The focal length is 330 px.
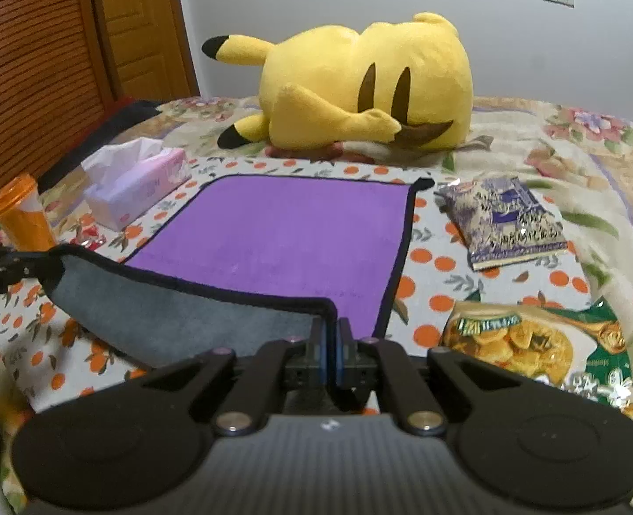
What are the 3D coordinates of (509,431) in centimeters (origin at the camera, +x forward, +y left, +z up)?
(4.7, -3.6, -3.3)

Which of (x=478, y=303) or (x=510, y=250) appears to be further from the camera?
(x=510, y=250)

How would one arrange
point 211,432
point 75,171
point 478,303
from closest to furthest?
point 211,432 < point 478,303 < point 75,171

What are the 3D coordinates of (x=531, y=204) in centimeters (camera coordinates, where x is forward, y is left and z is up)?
(28.4, -22.4, 5.4)

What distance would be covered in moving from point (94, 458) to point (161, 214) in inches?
16.94

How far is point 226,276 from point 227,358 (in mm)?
221

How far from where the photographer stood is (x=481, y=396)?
6.0cm

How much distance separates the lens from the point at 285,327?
6.34 inches

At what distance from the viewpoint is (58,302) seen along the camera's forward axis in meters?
0.225

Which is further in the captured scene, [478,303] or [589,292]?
[589,292]

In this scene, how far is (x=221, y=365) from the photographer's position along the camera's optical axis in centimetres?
8.0

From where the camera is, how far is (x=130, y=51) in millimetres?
1220

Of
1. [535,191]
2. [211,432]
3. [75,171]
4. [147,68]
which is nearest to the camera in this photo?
[211,432]

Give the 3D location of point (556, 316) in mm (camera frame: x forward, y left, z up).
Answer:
(175, -162, -41)

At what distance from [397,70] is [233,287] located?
386 mm

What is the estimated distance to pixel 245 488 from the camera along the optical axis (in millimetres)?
40

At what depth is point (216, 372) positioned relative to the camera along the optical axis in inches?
3.01

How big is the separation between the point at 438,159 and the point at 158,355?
482 millimetres

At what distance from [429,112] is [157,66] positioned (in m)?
1.664

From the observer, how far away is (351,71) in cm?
45.8

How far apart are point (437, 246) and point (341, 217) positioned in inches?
4.26

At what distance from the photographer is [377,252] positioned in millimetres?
300

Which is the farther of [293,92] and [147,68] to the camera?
[147,68]
